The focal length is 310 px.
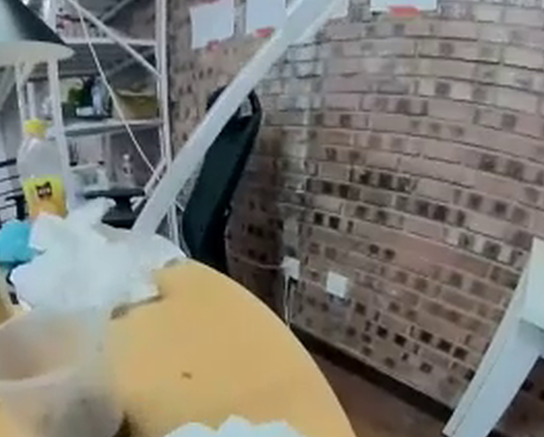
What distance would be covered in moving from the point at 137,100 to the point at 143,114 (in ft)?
0.273

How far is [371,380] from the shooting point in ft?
3.790

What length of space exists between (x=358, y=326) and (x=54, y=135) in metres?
1.646

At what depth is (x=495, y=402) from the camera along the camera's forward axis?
36.9 cm

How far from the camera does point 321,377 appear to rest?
0.200 metres

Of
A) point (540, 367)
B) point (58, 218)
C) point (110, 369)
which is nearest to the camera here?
point (110, 369)

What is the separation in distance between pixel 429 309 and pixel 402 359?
24.0cm

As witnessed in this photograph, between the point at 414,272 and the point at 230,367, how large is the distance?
38.42 inches

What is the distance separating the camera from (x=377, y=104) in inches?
42.25

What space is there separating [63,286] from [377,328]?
3.715ft

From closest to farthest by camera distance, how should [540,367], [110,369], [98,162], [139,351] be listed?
[110,369], [139,351], [540,367], [98,162]

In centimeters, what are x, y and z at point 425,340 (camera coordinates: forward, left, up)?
(100.4, -56.1, -40.1)

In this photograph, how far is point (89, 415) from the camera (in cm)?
11.2

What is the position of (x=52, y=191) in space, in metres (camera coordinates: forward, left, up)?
(0.426, 0.315, 0.061)

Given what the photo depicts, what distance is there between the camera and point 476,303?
0.887 metres

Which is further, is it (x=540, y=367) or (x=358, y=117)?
(x=358, y=117)

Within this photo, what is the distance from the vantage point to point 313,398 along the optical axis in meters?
0.179

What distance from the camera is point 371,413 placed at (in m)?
0.996

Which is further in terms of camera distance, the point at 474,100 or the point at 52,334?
the point at 474,100

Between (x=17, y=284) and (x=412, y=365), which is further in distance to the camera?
(x=412, y=365)

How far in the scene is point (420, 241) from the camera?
101.1cm

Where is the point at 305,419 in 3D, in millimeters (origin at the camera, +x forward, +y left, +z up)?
(160, -21, -118)

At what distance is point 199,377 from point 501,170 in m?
0.985
